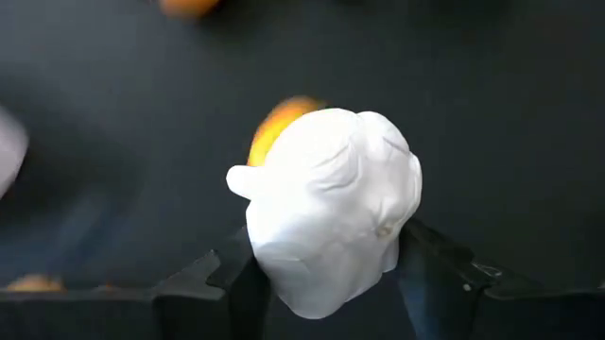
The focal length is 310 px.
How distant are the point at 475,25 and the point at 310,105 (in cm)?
15.4

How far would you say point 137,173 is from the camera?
284 millimetres

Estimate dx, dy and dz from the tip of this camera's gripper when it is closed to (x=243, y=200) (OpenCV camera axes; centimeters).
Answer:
(-6.4, 0.5, 16.0)

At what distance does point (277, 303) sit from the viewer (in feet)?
0.860

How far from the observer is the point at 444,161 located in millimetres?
250

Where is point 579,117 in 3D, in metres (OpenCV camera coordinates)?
(0.219, -0.045, 0.241)

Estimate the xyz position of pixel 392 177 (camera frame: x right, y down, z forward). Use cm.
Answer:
(2.5, 0.1, 8.6)

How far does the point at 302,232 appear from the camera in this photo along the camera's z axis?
7.9 centimetres

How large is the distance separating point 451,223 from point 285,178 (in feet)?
0.690

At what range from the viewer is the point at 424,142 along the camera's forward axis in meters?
0.253

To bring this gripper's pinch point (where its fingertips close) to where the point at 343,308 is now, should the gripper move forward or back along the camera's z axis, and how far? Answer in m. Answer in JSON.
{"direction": "forward", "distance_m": 0.145}

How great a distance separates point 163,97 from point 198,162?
0.072 m

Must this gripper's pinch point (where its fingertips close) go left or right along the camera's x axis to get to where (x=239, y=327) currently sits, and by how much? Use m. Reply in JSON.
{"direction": "left", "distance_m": 0.025}

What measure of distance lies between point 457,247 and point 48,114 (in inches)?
14.78

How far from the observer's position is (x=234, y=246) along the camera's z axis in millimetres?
79

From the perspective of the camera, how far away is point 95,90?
0.294 m

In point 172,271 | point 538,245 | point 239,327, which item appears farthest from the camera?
point 172,271

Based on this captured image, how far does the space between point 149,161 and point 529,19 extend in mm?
352

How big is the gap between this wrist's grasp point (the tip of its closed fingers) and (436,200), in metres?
0.170

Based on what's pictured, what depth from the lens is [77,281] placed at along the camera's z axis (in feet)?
0.937

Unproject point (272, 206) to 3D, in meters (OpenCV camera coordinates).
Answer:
(-0.009, 0.009, 0.081)

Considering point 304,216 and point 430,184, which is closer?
point 304,216

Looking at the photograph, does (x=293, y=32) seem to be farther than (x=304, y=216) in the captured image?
Yes

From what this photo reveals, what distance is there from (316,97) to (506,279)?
225mm

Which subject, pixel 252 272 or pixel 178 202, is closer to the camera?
pixel 252 272

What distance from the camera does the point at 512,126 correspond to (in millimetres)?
246

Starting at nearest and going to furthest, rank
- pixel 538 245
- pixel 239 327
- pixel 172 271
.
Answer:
pixel 239 327 → pixel 538 245 → pixel 172 271
